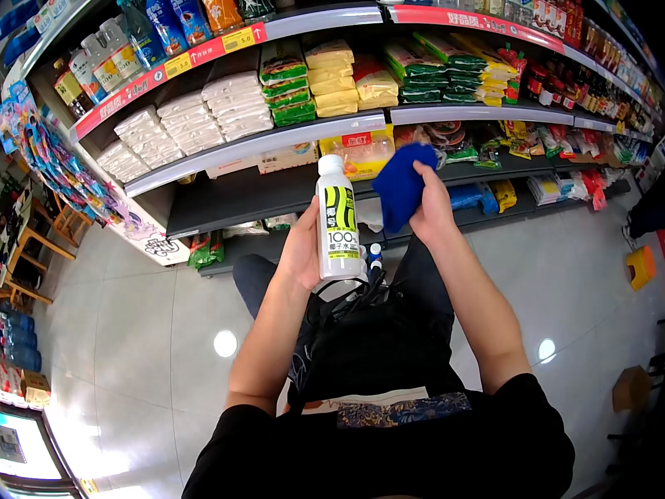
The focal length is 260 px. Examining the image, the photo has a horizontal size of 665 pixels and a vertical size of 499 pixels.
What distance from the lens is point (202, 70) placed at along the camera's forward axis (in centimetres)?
52.0

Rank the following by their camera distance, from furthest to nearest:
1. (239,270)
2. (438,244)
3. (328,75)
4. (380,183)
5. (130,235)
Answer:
(130,235) → (239,270) → (328,75) → (380,183) → (438,244)

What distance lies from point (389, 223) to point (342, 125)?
344 millimetres

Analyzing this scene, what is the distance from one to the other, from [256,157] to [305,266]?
0.697 metres

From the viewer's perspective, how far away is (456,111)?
0.593 meters

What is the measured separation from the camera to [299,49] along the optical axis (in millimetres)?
494

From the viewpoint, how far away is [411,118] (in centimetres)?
60.4

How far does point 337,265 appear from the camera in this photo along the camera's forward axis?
0.331m

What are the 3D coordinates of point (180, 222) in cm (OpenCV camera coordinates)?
(-71.6, -12.3, 105.5)

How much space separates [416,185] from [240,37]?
1.445 ft

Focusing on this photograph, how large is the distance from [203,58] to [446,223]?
545mm

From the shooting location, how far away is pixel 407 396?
240mm

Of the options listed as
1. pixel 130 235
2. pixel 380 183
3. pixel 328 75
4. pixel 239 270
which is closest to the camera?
pixel 380 183

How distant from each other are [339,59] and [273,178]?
1.972ft

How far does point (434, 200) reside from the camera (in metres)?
0.339

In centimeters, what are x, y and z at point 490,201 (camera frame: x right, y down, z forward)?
(72.2, -20.9, 98.2)

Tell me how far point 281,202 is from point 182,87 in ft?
2.032

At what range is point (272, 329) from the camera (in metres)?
0.342

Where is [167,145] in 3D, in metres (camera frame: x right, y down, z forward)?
(-0.463, -0.297, 0.572)

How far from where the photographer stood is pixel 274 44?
51.5cm

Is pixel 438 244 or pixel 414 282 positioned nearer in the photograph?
pixel 438 244

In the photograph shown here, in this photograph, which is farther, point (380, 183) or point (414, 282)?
point (414, 282)
